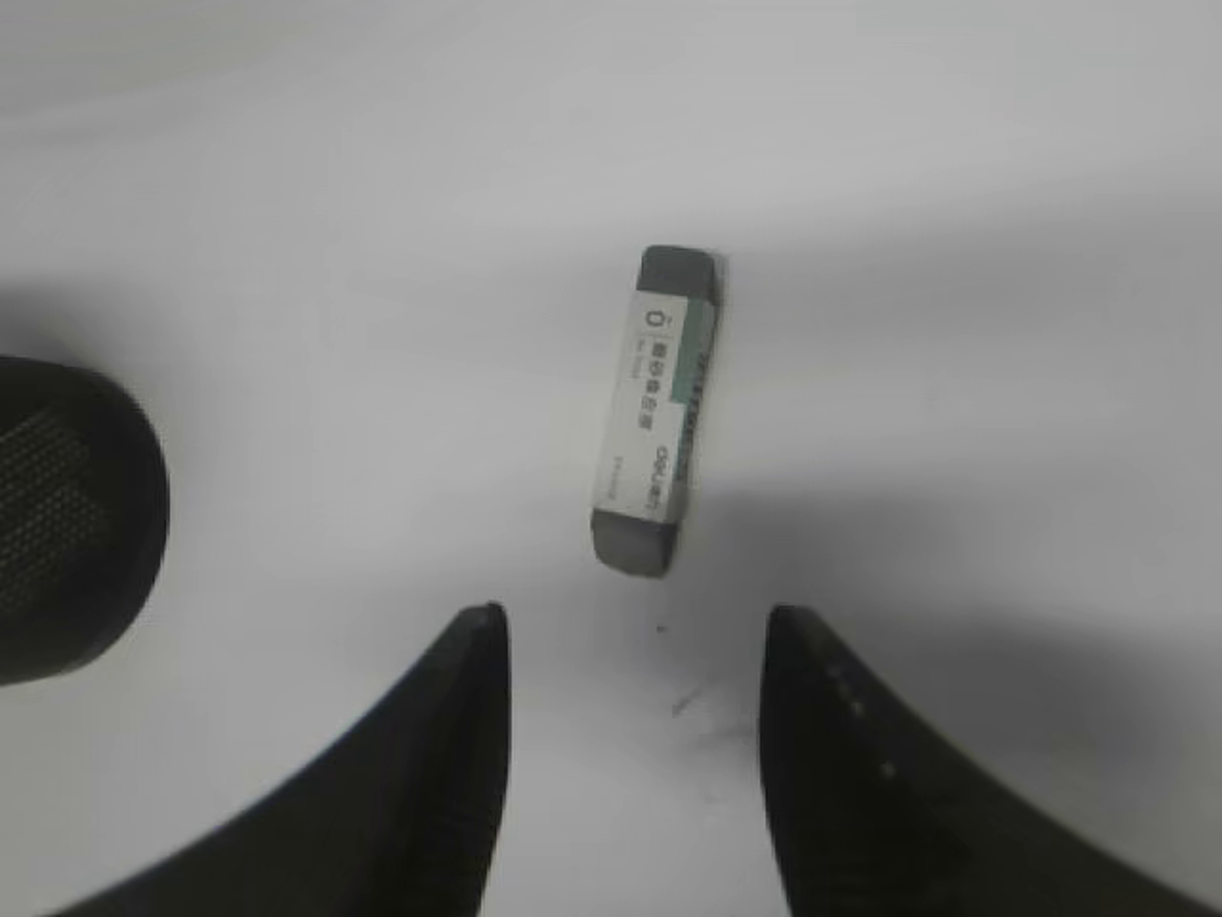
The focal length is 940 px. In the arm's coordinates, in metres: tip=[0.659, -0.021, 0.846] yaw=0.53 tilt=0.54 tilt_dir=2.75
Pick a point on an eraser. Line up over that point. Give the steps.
Eraser: pixel (642, 488)
Spot straight below the gripper: (744, 626)
Error right in the image ≈ -0.019 m
Error up in the image ≈ 0.027 m
Image right, in the arm's axes = (cos(yaw), sin(yaw)) = (cos(0.53), sin(0.53)) = (0.863, 0.506)
Image up, in the arm's axes = (-sin(yaw), cos(yaw)) = (-0.506, 0.863)
Move = error right * image right + error up * image up = -0.019 * (0.863, 0.506) + 0.027 * (-0.506, 0.863) = (-0.030, 0.014) m
Goal = tip + move = (0.659, -0.021) + (-0.030, 0.014) = (0.629, -0.007) m
Distance to move = sqrt((-0.030)^2 + 0.014^2) = 0.033 m
Lined up already (within 0.02 m)? 0.033 >= 0.02, so no
